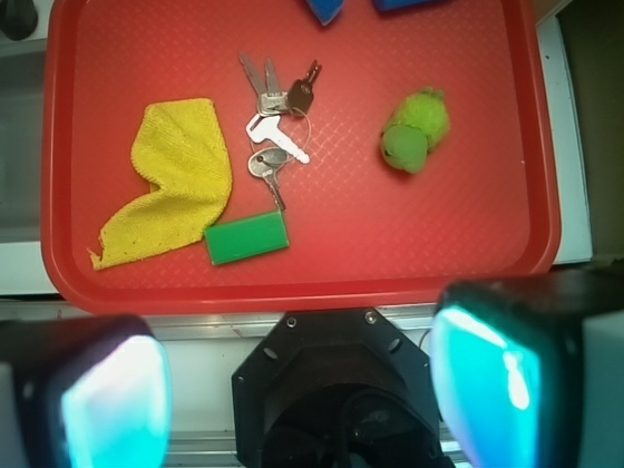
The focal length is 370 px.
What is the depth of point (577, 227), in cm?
32.6
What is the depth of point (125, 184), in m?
0.319
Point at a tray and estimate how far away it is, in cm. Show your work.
Pixel: (299, 292)
Edges: (43, 135), (548, 117)
Span in pixels = √((548 − 43)² + (135 − 117)²) = 505 px
Actual span ≈ 44.4 cm
Distance = focal length × actual span ÷ span in pixels = 370 × 44.4 ÷ 505 = 32.5 cm
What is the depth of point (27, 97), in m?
0.335
